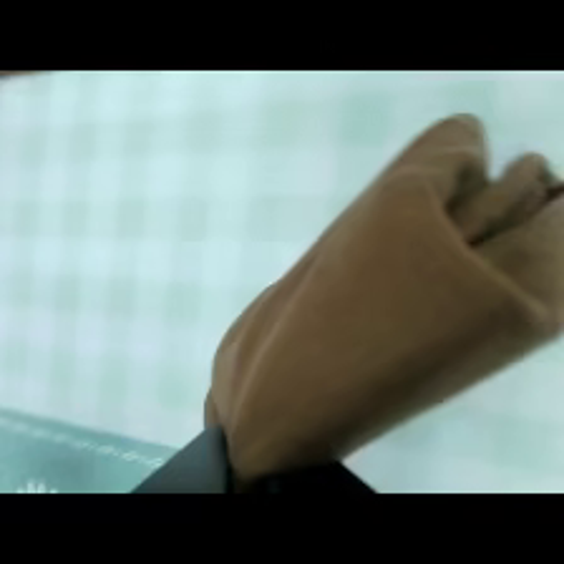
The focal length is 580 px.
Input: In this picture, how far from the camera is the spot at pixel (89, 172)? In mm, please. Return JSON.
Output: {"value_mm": 621}
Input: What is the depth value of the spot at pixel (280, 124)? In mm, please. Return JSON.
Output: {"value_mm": 502}
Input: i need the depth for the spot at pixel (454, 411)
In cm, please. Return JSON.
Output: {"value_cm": 43.4}
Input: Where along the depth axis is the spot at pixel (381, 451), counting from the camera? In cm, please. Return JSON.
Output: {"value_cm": 46.4}
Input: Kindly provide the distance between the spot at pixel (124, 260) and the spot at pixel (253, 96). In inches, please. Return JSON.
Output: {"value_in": 8.2}
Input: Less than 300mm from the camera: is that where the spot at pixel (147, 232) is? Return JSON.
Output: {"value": false}
